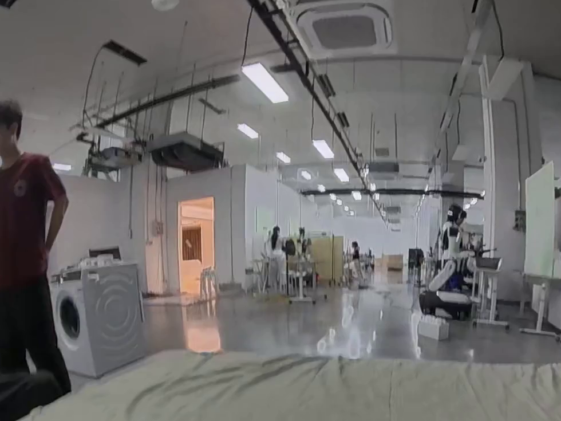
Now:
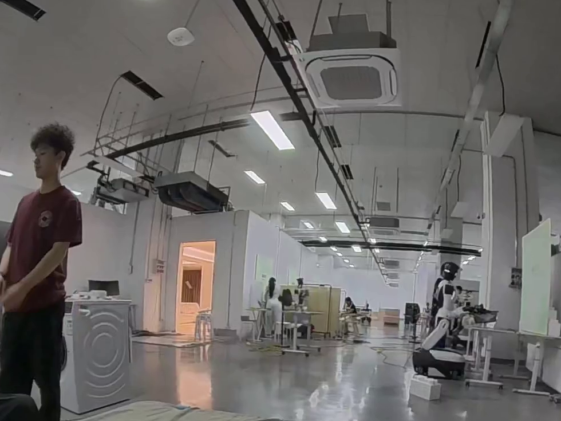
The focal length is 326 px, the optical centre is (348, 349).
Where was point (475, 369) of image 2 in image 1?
[481, 310]
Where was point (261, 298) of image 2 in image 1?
[264, 250]
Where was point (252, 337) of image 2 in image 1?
[257, 288]
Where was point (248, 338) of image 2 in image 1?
[253, 290]
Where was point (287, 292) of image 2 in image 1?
[289, 242]
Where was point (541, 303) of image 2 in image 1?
[545, 244]
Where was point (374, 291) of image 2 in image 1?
[376, 237]
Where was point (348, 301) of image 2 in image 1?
[355, 245]
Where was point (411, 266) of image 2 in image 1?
[413, 210]
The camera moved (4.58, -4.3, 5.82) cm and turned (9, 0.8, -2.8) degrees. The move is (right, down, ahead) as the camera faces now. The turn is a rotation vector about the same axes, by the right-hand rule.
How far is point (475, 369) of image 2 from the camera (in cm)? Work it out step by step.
Same point in image 1: (481, 310)
Lens distortion: too large to triangulate
Depth by eye ≈ 448.6 cm
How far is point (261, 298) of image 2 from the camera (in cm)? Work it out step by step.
Same point in image 1: (264, 250)
Lens distortion: small
With the camera's turn undone = (264, 250) rotated by (-9, -0.8, 2.8) degrees = (266, 300)
Parallax in x = 266 - 261 = 5 px, too small to triangulate
Depth by eye ≈ 745.5 cm
